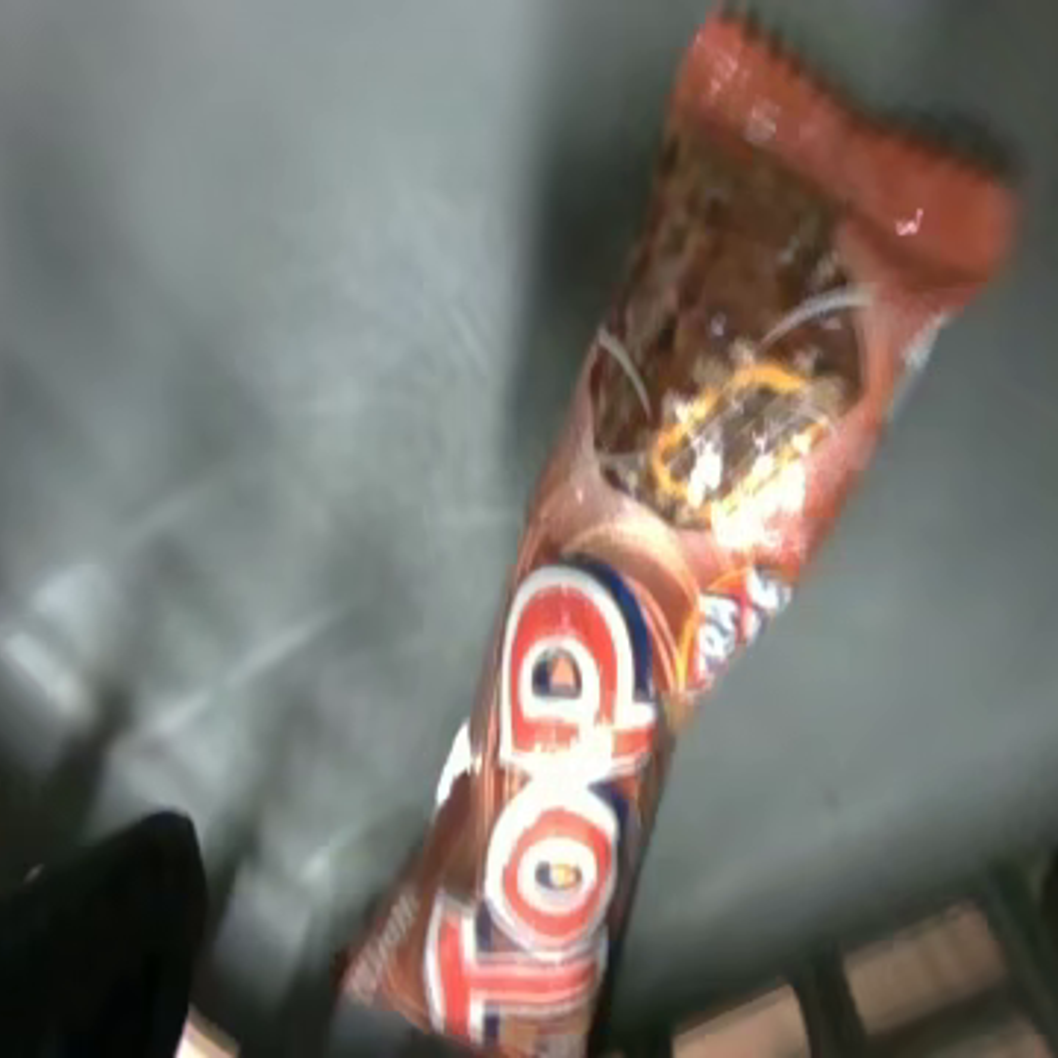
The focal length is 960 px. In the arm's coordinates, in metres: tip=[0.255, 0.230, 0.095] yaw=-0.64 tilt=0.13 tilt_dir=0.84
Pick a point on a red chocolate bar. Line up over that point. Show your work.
Red chocolate bar: at (830, 218)
Spot straight below the gripper: (607, 665)
Offset right in the image ≈ 0.030 m
Offset up in the image ≈ 0.061 m
Image right, in the arm's axes = (cos(yaw), sin(yaw)) = (cos(-0.64), sin(-0.64)) = (0.802, -0.597)
Image up, in the arm's axes = (-sin(yaw), cos(yaw)) = (0.597, 0.802)
Move = offset right × image right + offset up × image up = 0.030 × (0.802, -0.597) + 0.061 × (0.597, 0.802) = (0.060, 0.031) m
New position = tip + move = (0.255, 0.230) + (0.060, 0.031) = (0.315, 0.261) m
Length of the move = √(0.060² + 0.031²) = 0.068 m
Lined up to begin with (within 0.02 m)? 0.068 ≥ 0.02, so no
